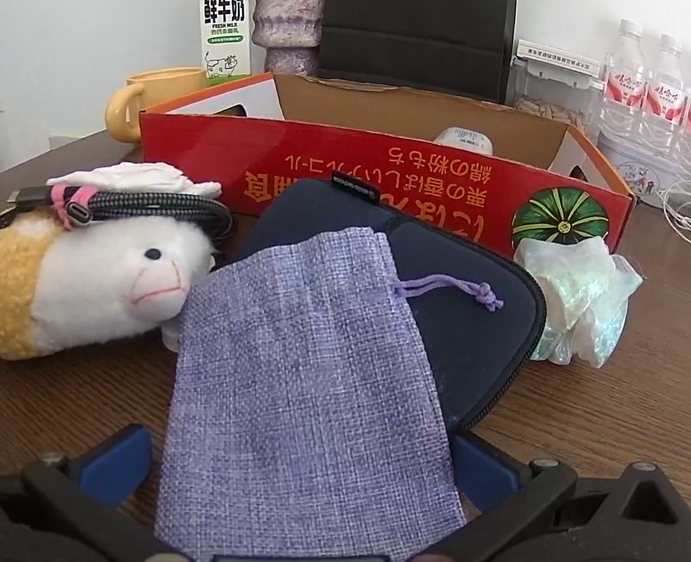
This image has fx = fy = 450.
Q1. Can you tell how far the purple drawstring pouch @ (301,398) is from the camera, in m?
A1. about 0.139 m

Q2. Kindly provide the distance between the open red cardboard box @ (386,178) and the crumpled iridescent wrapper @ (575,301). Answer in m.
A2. about 0.134 m

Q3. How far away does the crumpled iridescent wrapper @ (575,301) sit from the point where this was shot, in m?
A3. about 0.173 m

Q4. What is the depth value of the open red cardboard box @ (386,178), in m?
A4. about 0.264 m

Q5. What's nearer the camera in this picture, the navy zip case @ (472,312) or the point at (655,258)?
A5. the navy zip case @ (472,312)

